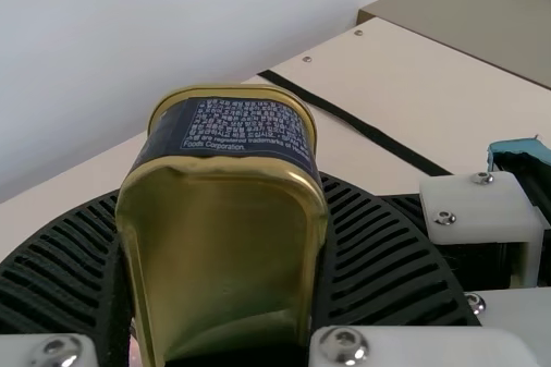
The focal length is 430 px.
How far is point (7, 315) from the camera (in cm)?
8.0
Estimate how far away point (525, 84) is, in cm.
63.7
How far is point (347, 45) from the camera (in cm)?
68.6
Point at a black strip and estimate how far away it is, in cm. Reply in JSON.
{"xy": [368, 130], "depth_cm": 54.1}
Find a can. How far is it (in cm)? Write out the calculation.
Position in the image: (222, 210)
Opposite edges: (127, 259), (325, 230)
Size in the image = √((325 − 127)² + (259 − 230)²) = 200 px
True size ≈ 4.7 cm
Depth = focal length × true size ÷ size in the image = 430 × 4.7 ÷ 200 = 10.1 cm
